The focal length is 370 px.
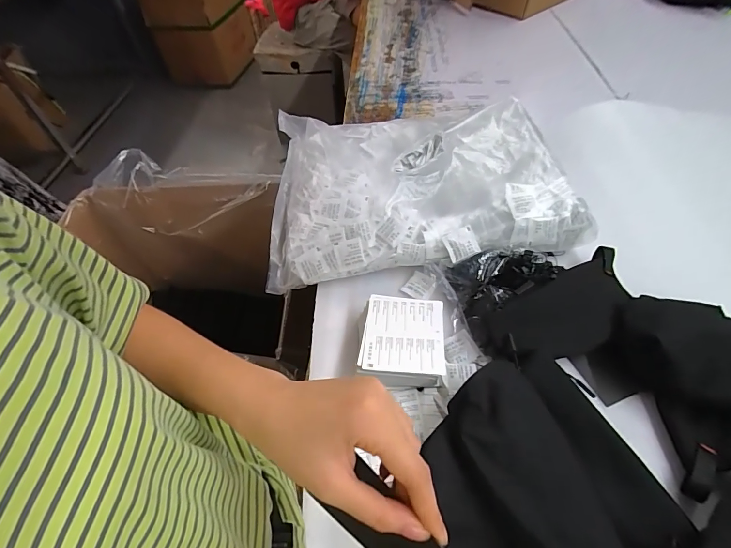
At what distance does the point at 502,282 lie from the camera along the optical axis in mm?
475

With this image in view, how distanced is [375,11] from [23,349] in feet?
5.217

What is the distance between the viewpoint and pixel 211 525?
0.233 meters

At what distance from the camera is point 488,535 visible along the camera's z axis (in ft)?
1.027

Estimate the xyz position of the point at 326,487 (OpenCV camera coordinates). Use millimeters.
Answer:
(-22, 119, 207)

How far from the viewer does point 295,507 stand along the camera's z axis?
345mm

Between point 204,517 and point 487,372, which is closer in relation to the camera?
point 204,517

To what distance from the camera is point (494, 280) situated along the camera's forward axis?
47.9 centimetres

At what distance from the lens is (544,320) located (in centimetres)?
43.2

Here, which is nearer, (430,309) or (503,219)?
(430,309)

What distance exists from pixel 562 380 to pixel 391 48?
1057 mm

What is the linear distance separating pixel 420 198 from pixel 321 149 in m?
0.190

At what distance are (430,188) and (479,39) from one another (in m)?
0.927

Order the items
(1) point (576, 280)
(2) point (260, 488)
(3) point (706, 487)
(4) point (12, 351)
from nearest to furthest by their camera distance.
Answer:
(4) point (12, 351) < (2) point (260, 488) < (3) point (706, 487) < (1) point (576, 280)

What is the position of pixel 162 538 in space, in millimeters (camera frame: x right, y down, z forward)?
(-108, 141, 199)

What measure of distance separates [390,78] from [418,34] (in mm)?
339

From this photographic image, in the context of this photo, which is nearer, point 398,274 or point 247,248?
point 398,274

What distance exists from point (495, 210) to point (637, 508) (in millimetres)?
361

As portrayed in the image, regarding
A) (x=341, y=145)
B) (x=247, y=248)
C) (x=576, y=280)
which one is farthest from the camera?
(x=247, y=248)

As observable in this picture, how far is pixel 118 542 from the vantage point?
17.6 centimetres

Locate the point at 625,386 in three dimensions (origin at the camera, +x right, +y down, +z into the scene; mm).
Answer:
(301, 131, 432)

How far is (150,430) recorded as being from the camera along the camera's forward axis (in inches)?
7.95

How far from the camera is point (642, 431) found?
403 millimetres
